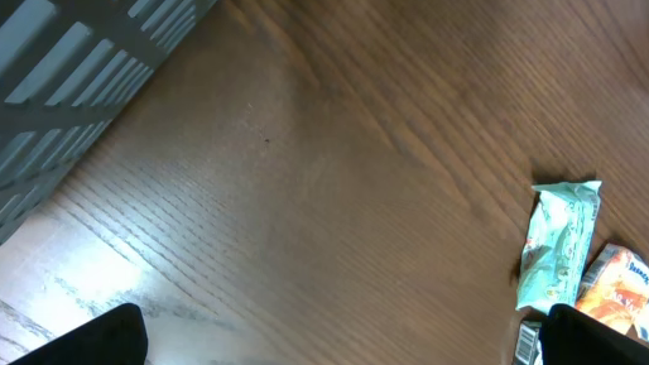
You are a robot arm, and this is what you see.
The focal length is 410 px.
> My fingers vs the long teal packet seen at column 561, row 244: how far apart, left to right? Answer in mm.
182 millimetres to the right or so.
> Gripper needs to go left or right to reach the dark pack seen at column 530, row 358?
Easy: right.
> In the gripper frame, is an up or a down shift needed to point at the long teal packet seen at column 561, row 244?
You'd move down.
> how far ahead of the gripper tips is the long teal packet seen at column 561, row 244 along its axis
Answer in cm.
Estimated 21 centimetres.
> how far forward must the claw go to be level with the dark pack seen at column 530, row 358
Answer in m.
About 0.19 metres along the axis.
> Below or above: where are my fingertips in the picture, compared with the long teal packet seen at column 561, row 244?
The fingertips appear below the long teal packet seen at column 561, row 244 in the picture.
